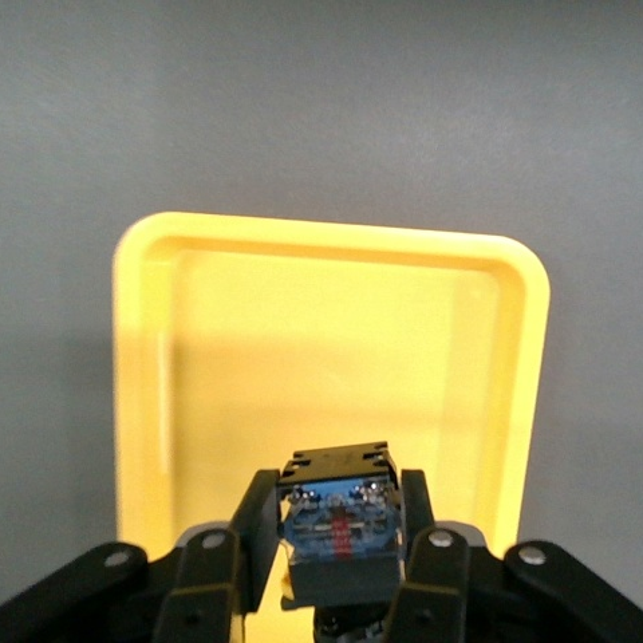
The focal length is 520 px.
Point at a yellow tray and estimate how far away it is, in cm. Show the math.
Position in the image: (273, 338)
Edge pixels: (115, 385), (536, 385)
Apparent span = 536 - 115 = 421 px
Real span ~ 26.5 cm
Depth = focal length * real span / apparent span = 520 * 26.5 / 421 = 32.7 cm
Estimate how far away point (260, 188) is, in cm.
33.1
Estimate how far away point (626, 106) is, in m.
0.319
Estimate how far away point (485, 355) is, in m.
0.346
